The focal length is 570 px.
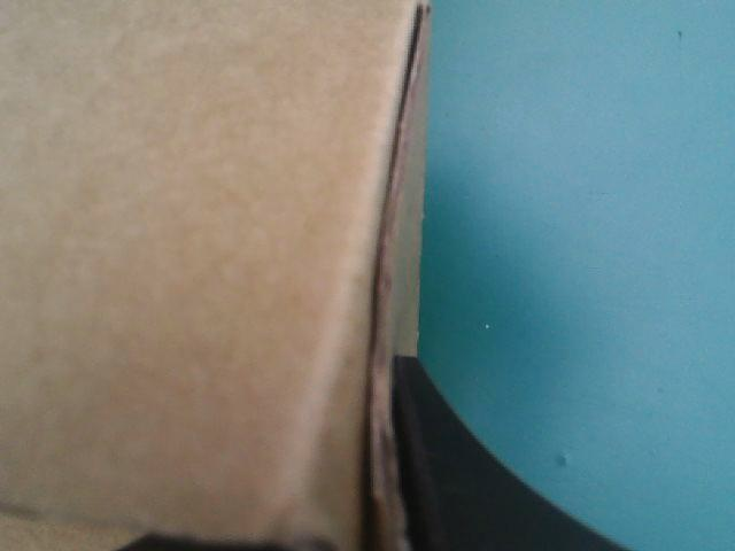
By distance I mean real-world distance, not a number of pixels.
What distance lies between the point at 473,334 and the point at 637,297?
0.06m

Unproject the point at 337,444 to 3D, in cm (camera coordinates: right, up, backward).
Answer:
(-0.4, -2.8, -8.2)

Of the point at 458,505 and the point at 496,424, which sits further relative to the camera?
the point at 496,424

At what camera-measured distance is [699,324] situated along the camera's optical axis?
213 millimetres

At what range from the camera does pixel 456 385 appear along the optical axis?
0.23 metres

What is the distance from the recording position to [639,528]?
21.9 cm

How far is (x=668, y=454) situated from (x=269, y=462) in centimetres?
20.1

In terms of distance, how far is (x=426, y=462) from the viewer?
3.14 inches

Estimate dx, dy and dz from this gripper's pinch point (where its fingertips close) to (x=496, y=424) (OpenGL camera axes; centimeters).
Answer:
(5.1, -3.8, -10.7)

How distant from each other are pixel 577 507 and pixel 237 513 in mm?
198

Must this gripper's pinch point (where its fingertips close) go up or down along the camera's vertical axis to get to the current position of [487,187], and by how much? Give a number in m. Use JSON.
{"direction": "up", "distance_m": 0.057}

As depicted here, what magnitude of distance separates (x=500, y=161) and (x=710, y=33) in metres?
0.09

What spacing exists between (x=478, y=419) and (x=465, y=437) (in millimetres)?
153

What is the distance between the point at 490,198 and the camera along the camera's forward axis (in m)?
0.23

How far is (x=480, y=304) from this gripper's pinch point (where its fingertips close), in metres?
0.12

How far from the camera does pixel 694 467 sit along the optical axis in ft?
0.70

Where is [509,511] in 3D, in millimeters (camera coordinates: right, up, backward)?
(17, -31, -68)

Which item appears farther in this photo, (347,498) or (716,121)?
(716,121)

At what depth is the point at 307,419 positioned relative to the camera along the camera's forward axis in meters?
0.07

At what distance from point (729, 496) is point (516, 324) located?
9.8 cm

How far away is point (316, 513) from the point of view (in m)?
0.07

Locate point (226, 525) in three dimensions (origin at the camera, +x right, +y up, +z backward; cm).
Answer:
(-1.5, -3.0, -6.3)

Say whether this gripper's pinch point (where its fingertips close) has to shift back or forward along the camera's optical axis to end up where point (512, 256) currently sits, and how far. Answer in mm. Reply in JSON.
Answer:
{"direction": "forward", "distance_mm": 105}

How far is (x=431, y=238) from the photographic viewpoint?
0.770ft

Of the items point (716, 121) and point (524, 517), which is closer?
point (524, 517)
